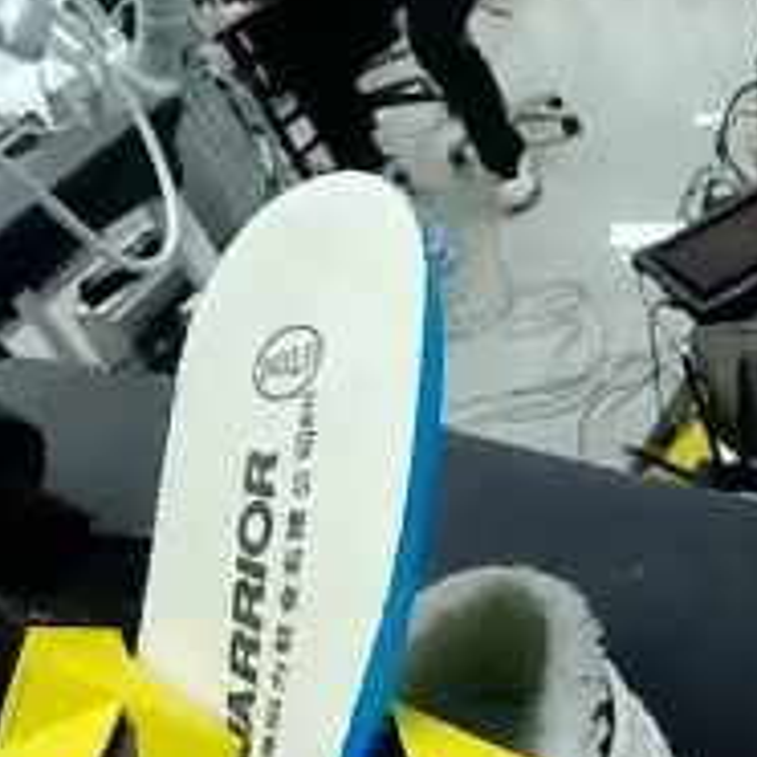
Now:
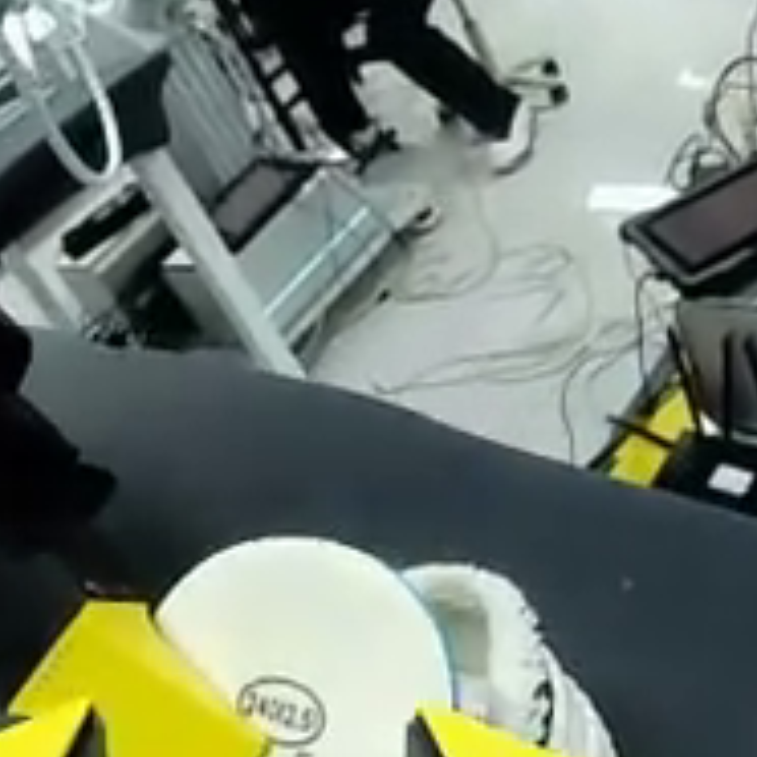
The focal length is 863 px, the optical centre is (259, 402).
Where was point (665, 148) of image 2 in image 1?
[678, 181]
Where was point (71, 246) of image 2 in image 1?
[87, 294]
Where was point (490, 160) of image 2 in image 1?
[503, 199]
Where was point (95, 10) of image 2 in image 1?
[110, 57]
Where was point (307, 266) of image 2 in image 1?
hidden
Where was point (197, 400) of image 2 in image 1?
hidden
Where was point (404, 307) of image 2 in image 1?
hidden
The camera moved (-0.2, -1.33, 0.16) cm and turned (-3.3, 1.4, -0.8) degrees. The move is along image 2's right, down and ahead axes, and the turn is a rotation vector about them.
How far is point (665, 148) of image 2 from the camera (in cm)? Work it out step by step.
Match in image 1: (678, 181)
Lens distortion: too large to triangulate
Estimated depth ≈ 176.0 cm
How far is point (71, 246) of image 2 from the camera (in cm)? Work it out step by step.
Match in image 1: (87, 294)
Lens distortion: small
With the camera's turn undone = (87, 294) rotated by (3.3, -1.4, 0.8) degrees = (65, 240)
Shift in x = 65 - 71 = -6 px, too small to triangulate
Estimated depth ≈ 217.6 cm
